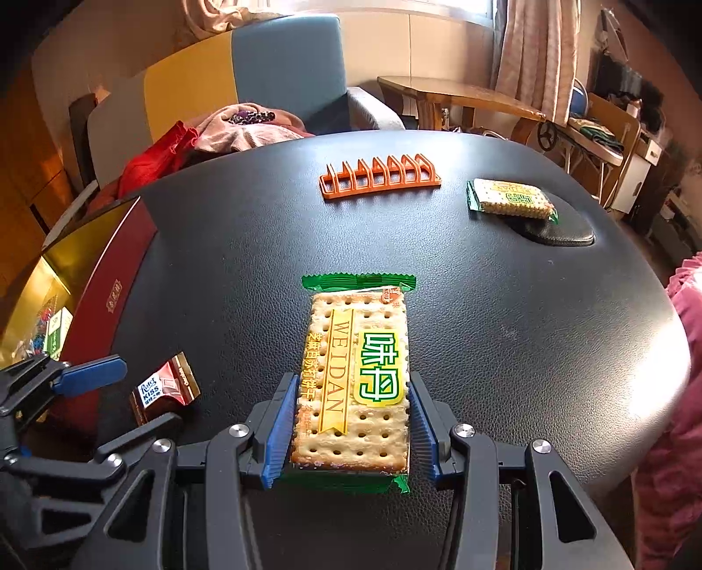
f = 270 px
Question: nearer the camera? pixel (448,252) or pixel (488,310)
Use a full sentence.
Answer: Between pixel (488,310) and pixel (448,252), the nearer to the camera turns out to be pixel (488,310).

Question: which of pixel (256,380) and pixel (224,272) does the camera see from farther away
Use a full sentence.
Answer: Between pixel (256,380) and pixel (224,272), the more distant from the lens is pixel (224,272).

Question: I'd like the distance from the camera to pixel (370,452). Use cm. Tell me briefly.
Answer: From the lens, pixel (370,452) is about 9.3 centimeters away.

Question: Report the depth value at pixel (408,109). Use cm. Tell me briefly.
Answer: The distance between the lens and pixel (408,109) is 98.1 centimeters.

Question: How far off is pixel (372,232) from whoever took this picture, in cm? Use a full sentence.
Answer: The distance between the camera and pixel (372,232) comes out to 23.4 centimeters.

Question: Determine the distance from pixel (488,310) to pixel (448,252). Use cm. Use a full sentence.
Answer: Measured point to point, pixel (488,310) and pixel (448,252) are 6.4 centimeters apart.

